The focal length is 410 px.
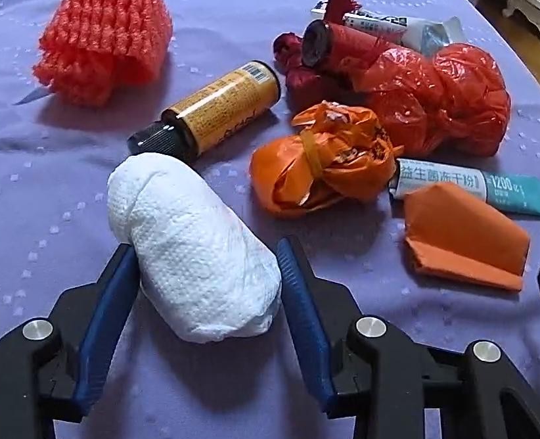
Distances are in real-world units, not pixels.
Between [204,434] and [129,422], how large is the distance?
0.023 m

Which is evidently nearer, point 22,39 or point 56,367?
point 56,367

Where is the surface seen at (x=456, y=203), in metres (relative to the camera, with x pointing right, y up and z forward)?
(0.070, 0.004, 0.140)

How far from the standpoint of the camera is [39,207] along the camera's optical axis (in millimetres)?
143

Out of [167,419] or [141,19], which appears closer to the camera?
[167,419]

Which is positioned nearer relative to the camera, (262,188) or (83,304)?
(83,304)

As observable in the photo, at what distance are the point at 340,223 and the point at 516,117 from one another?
0.141 metres

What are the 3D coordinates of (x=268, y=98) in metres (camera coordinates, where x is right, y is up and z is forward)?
(0.000, 0.052, 0.169)

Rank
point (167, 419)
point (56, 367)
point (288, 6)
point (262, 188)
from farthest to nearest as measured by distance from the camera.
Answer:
point (288, 6)
point (262, 188)
point (167, 419)
point (56, 367)

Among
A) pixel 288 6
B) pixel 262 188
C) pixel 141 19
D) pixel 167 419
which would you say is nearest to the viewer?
pixel 167 419

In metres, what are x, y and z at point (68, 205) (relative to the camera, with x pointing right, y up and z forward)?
(-0.079, 0.004, 0.146)

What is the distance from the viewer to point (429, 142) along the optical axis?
165 millimetres

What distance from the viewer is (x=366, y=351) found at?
0.258ft

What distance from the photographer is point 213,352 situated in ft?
0.407

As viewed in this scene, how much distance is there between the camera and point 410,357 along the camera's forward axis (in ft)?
0.247

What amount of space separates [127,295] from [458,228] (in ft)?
0.383

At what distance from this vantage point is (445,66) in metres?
0.156

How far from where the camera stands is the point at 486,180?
161 mm

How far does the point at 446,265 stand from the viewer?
5.44 inches

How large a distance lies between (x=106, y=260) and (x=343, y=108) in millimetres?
100

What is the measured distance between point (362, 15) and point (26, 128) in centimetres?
18.9

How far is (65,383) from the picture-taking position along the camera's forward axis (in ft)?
0.212

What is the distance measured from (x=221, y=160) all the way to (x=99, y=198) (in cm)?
5.3
